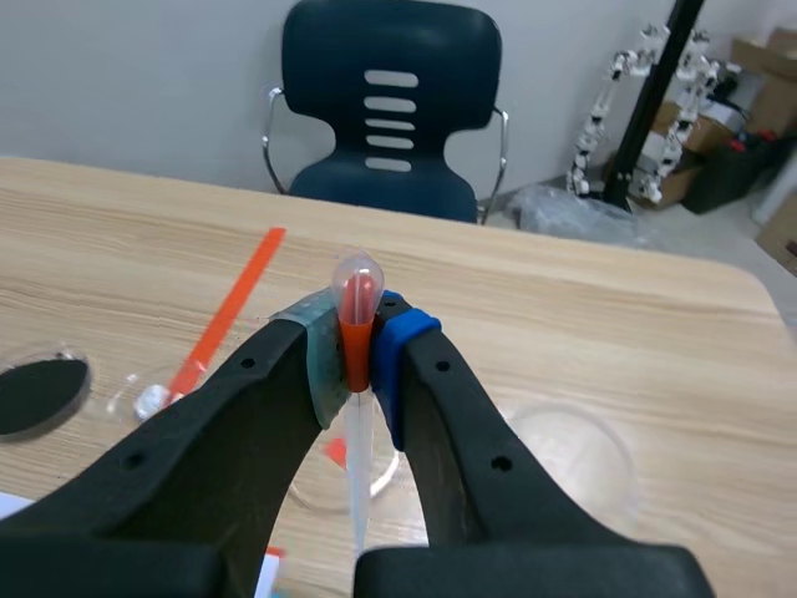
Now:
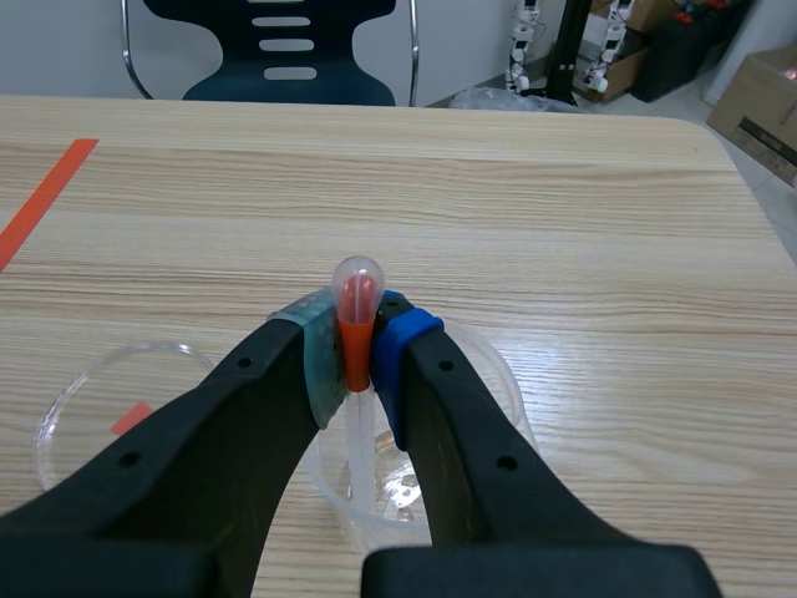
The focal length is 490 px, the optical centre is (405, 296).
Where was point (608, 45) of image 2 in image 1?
[664, 162]
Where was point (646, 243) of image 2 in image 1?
[702, 365]
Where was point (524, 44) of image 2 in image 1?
[587, 153]
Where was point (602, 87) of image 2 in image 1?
[655, 198]
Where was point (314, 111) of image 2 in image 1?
[446, 226]
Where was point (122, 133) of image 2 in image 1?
[303, 227]
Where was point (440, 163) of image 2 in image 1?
[544, 281]
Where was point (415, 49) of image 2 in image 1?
[503, 160]
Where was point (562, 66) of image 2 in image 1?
[620, 175]
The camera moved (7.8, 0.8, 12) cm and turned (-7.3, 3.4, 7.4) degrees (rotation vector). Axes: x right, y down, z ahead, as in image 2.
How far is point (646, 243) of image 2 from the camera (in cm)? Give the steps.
Match in image 1: (702, 365)
Lens distortion: small
Without the rotation = (702, 365) rotated by (7.3, -3.4, -7.4) degrees = (664, 266)
Shift in y = 266 − 243 = 23 px
Pixels from centre = 266 − 296 = -30 px
Depth = (focal length × move down − pixels from centre × move ahead) ÷ shift = (490 × 0.8 − (-30) × 12) ÷ 23 = (392 − (-360)) ÷ 23 = 752 ÷ 23 = 32.7 cm
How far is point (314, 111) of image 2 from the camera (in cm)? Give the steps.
Match in image 1: (446, 226)
Lens distortion: small
Without the rotation = (446, 226) rotated by (7.3, -3.4, -7.4) degrees = (404, 158)
Shift in x = 404 − 314 = 90 px
Pixels from centre = 404 − 405 = -1 px
Depth = (focal length × move right − pixels from centre × move ahead) ÷ shift = (490 × 7.8 − (-1) × 12) ÷ 90 = (3822 − (-12)) ÷ 90 = 3834 ÷ 90 = 42.6 cm
